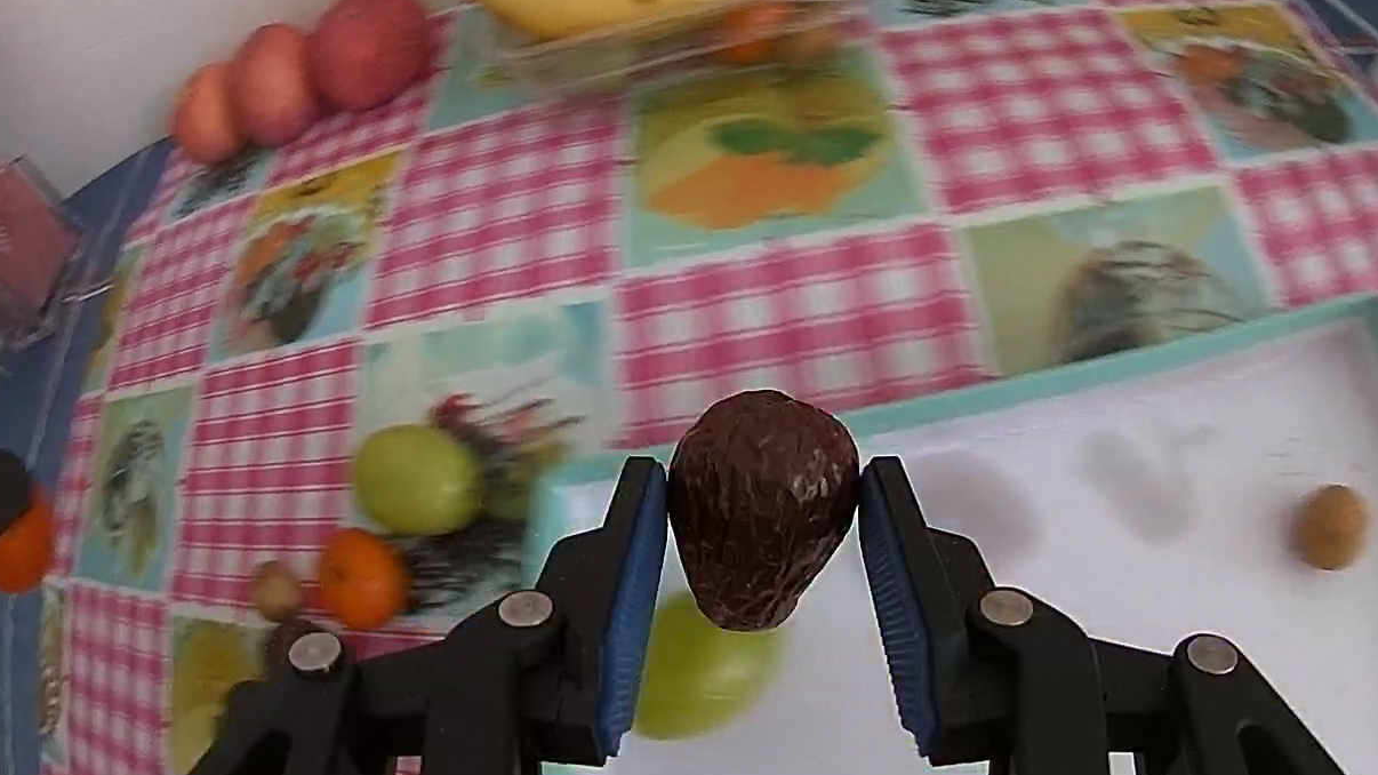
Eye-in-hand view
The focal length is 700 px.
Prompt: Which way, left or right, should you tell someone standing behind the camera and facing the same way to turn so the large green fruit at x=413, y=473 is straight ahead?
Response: Left

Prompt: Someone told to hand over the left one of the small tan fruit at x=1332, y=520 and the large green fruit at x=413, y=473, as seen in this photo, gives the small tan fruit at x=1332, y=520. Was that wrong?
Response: Yes

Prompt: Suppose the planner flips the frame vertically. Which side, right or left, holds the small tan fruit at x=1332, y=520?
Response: Right

